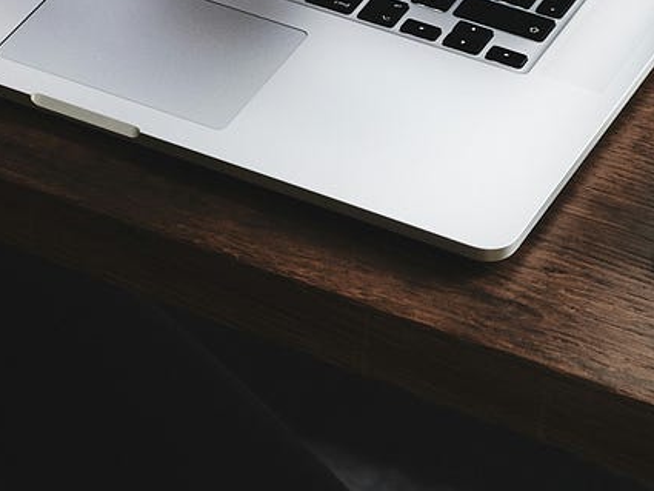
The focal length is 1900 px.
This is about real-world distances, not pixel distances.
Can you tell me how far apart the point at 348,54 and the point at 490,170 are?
0.09 m

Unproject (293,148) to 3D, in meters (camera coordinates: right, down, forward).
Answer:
(-0.01, -0.04, 0.78)

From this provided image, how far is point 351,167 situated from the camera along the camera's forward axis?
0.77 metres

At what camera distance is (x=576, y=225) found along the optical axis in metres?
0.77

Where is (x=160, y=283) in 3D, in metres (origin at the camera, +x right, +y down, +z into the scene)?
(-0.07, 0.02, 0.79)

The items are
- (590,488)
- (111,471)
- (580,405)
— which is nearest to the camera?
(580,405)

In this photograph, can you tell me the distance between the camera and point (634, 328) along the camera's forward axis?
2.41 ft

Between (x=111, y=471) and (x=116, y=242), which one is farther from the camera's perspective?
(x=111, y=471)

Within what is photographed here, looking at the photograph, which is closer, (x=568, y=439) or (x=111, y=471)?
(x=568, y=439)

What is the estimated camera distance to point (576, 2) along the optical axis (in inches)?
33.4

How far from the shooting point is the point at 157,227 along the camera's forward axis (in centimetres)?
77

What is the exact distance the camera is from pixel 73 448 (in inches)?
37.2

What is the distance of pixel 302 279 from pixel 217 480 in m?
0.21

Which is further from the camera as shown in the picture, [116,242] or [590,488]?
[590,488]

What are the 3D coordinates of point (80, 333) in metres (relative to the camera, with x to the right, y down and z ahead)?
(-0.13, 0.05, 0.98)

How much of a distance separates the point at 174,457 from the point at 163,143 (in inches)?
8.4

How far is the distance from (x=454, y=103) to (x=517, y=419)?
0.14m

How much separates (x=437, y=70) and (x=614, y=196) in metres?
0.09

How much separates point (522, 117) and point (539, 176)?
4 centimetres

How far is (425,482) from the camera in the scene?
158 cm

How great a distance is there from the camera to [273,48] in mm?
826

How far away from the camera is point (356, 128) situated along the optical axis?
788mm

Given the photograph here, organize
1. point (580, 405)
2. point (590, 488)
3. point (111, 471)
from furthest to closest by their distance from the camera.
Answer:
point (590, 488) > point (111, 471) > point (580, 405)
